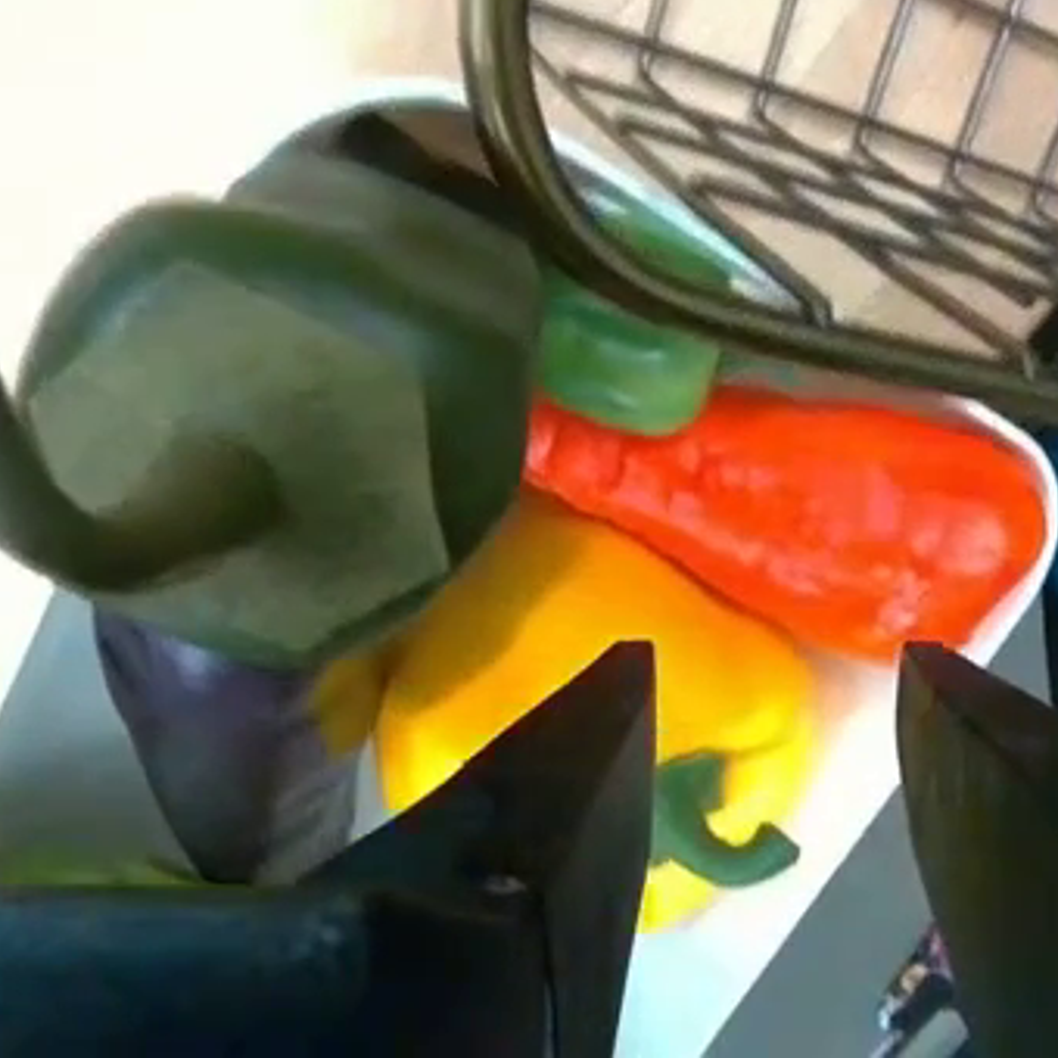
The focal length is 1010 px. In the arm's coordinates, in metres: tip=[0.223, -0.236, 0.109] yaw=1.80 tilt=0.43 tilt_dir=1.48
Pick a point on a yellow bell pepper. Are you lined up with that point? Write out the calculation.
Yellow bell pepper: pixel (564, 589)
Spot straight below the gripper: (562, 463)
Error right in the picture ~ -0.003 m
Error up in the picture ~ -0.019 m
Picture right, in the arm's axes = (cos(yaw), sin(yaw)) = (cos(1.80), sin(1.80)) = (-0.227, 0.974)
Picture up, in the arm's axes = (-sin(yaw), cos(yaw)) = (-0.974, -0.227)
Move = error right * picture right + error up * picture up = -0.003 * (-0.227, 0.974) + (-0.019) * (-0.974, -0.227) = (0.019, 0.001) m
Goal = tip + move = (0.223, -0.236) + (0.019, 0.001) = (0.242, -0.235) m
Length of the move = sqrt(0.019**2 + 0.001**2) = 0.019 m
Lined up (within 0.02 m)? 0.019 < 0.02, so yes
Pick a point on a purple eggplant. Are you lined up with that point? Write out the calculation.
Purple eggplant: pixel (253, 763)
Spot straight below the gripper: (562, 463)
Error right in the picture ~ -0.054 m
Error up in the picture ~ -0.035 m
Picture right, in the arm's axes = (cos(yaw), sin(yaw)) = (cos(1.80), sin(1.80)) = (-0.227, 0.974)
Picture up, in the arm's axes = (-sin(yaw), cos(yaw)) = (-0.974, -0.227)
Move = error right * picture right + error up * picture up = -0.054 * (-0.227, 0.974) + (-0.035) * (-0.974, -0.227) = (0.046, -0.045) m
Goal = tip + move = (0.223, -0.236) + (0.046, -0.045) = (0.269, -0.281) m
Length of the move = sqrt(0.046**2 + (-0.045)**2) = 0.064 m
Lined up (within 0.02 m)? 0.064 >= 0.02, so no
